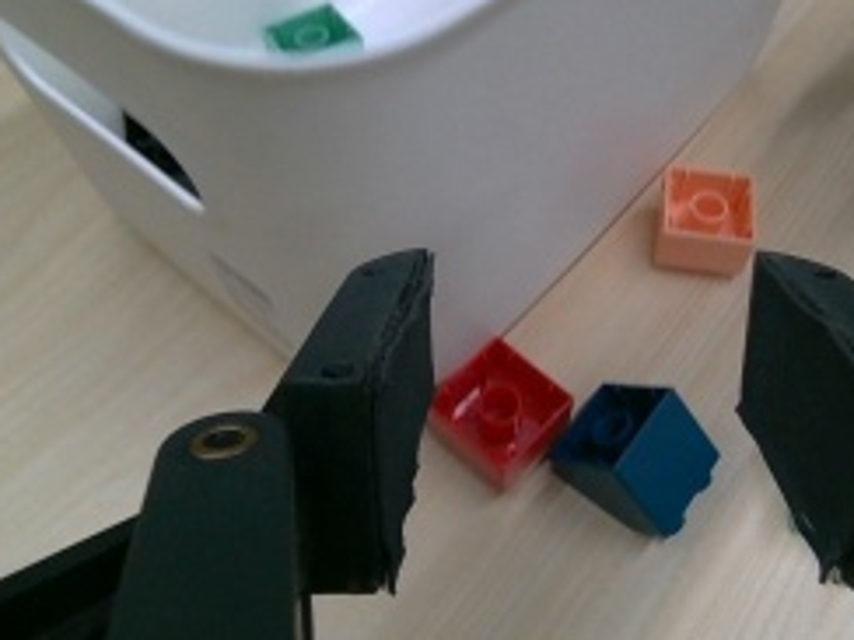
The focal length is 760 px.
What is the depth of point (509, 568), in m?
0.218
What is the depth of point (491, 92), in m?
0.149
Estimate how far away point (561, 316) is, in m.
0.266
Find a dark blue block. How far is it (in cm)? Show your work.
Location: (635, 456)
Endpoints: (602, 507), (680, 400)
Apparent size = sqrt((680 - 602)^2 + (507 - 400)^2) = 132 px
Real size: about 3.9 cm
Depth = focal length * real size / apparent size = 760 * 3.9 / 132 = 22.5 cm
